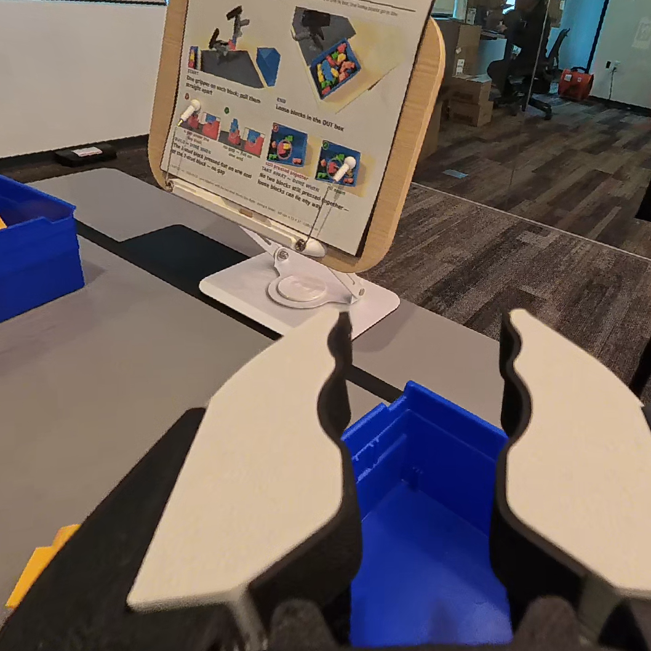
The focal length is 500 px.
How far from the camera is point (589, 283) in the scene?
2154 millimetres

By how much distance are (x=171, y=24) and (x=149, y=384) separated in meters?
0.384

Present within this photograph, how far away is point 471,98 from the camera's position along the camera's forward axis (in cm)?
453.8

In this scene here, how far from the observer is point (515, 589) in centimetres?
7.0

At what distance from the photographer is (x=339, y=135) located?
0.470 m

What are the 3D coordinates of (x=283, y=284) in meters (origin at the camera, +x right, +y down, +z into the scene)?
(-0.041, -0.052, 0.675)

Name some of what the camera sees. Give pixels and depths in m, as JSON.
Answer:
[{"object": "empty blue bin", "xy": [429, 517], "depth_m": 0.396}, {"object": "printed instruction sheet", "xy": [327, 18], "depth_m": 0.464}]

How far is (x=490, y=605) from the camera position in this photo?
0.334 meters

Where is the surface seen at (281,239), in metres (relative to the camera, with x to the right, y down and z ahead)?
(-0.033, -0.082, 0.504)

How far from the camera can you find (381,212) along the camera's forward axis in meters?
0.452

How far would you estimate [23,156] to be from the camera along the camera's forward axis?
312.2 cm

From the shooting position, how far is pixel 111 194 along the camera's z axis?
3.043ft
